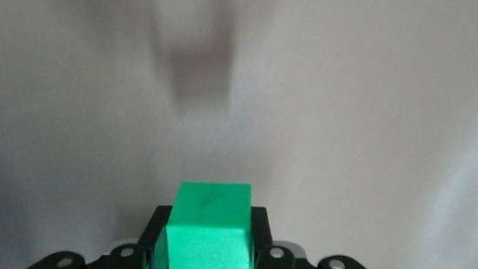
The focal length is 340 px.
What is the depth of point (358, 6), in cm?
21.8
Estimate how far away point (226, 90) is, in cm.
24.0
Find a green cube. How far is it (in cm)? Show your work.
Position in the image: (208, 226)
Edge pixels: (167, 237), (250, 237)
Size in the image = 250 - 167 = 83 px
Real size ≈ 3.3 cm
Distance from the camera = focal length × real size / size in the image = 340 × 3.3 / 83 = 13.5 cm
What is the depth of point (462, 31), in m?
0.230
